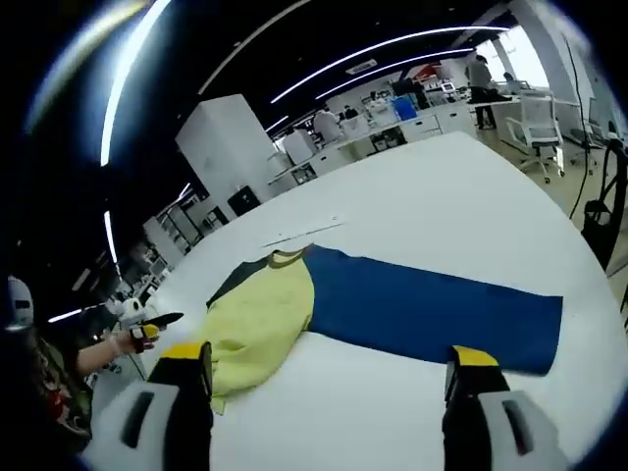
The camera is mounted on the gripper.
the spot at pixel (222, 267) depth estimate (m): 0.685
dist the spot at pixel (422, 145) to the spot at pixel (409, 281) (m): 0.689
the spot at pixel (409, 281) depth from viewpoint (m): 0.243
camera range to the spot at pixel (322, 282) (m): 0.330
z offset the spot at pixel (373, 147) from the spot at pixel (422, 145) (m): 3.384
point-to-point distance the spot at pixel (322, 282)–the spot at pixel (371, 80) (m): 6.640
